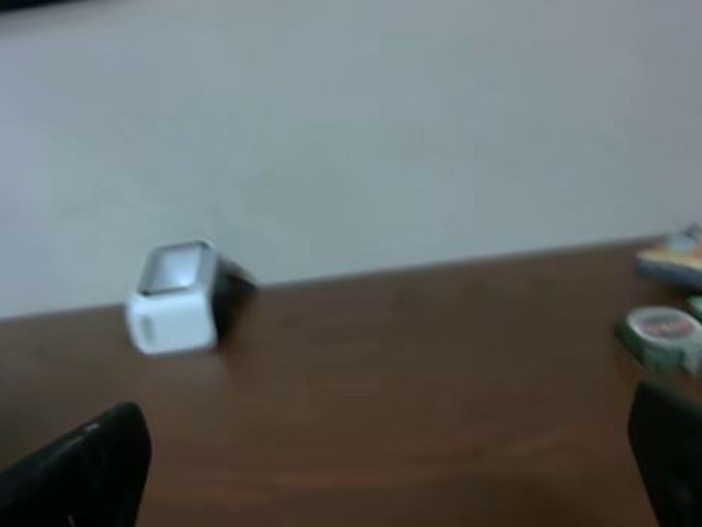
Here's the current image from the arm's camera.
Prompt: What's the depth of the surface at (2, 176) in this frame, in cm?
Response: 62.7 centimetres

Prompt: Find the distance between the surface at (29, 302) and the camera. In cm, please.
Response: 70.0 centimetres

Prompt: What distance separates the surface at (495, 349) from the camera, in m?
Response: 0.446 metres

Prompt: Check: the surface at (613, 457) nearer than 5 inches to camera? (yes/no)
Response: No

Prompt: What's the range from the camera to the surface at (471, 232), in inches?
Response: 24.3 inches

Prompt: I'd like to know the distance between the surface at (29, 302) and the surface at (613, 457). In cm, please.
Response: 75.1 centimetres

